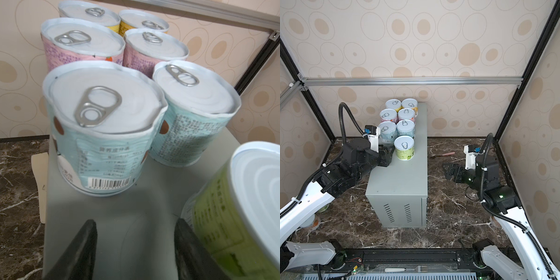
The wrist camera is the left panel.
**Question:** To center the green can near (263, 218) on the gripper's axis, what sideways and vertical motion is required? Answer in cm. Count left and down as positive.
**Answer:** (-5.5, -3.1)

